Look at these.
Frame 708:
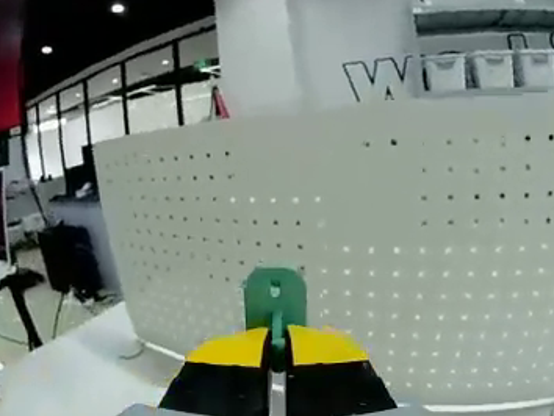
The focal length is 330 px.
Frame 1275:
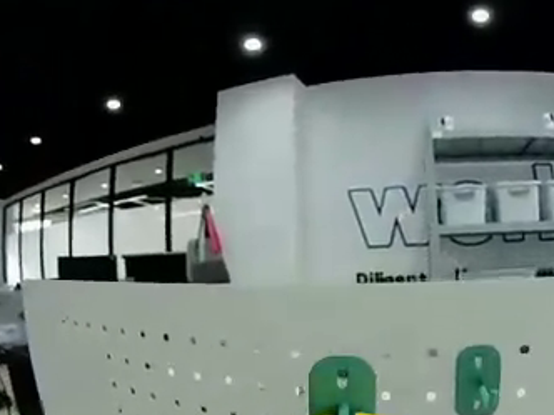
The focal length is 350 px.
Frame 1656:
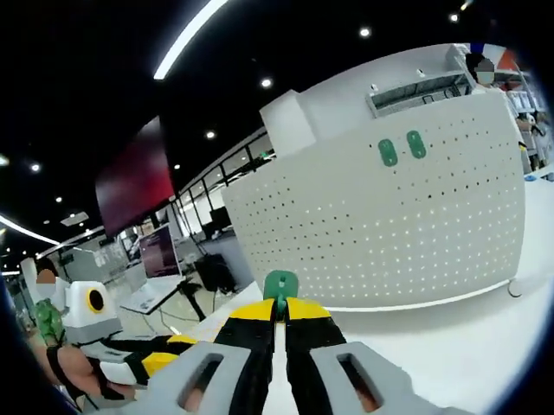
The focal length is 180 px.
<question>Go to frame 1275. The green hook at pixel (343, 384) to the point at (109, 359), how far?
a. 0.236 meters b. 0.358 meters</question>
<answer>a.</answer>
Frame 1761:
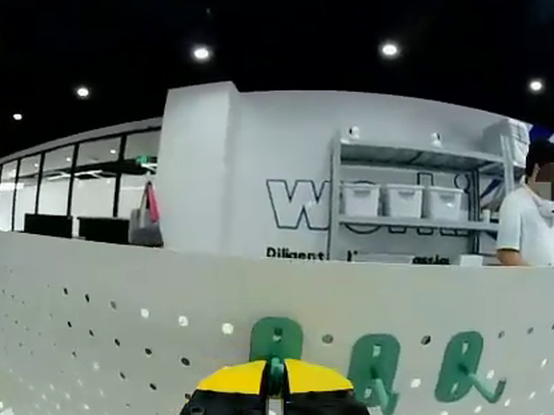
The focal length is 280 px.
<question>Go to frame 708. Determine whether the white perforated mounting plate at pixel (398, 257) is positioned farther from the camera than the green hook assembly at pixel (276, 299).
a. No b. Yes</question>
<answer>b.</answer>
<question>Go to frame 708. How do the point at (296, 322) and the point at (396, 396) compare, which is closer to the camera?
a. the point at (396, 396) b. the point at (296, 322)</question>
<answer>b.</answer>
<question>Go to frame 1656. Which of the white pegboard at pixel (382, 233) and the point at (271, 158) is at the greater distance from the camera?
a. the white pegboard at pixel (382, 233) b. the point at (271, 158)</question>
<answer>b.</answer>
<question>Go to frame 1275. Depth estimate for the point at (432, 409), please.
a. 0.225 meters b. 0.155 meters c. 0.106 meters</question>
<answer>b.</answer>
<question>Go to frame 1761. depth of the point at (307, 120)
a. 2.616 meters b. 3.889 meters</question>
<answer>a.</answer>
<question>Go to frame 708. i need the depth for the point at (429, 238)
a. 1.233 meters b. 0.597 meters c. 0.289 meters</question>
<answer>c.</answer>
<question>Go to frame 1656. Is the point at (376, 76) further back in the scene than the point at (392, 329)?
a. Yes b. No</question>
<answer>a.</answer>
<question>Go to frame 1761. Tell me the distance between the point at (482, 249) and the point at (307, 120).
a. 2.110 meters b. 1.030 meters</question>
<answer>a.</answer>
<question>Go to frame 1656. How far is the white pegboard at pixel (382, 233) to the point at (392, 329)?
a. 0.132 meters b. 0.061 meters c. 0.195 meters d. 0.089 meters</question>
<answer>c.</answer>
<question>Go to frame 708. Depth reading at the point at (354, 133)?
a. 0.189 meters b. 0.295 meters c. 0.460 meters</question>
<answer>b.</answer>
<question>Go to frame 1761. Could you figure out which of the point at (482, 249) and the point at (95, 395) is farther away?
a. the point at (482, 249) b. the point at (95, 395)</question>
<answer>a.</answer>
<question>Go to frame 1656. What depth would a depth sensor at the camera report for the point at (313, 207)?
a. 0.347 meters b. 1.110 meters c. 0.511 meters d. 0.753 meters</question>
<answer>a.</answer>
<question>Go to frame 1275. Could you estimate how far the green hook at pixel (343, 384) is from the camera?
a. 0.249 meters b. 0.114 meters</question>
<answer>b.</answer>
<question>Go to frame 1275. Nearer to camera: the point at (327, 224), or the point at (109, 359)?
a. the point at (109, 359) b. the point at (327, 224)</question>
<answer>a.</answer>
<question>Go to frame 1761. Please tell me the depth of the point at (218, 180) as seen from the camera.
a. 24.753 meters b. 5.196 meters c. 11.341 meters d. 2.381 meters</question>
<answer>d.</answer>
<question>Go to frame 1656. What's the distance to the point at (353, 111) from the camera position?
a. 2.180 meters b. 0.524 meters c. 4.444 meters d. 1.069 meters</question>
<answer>a.</answer>
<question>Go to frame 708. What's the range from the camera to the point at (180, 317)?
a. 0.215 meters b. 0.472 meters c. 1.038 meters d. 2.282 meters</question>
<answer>b.</answer>
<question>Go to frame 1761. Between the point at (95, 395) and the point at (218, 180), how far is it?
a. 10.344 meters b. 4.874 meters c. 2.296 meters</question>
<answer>c.</answer>
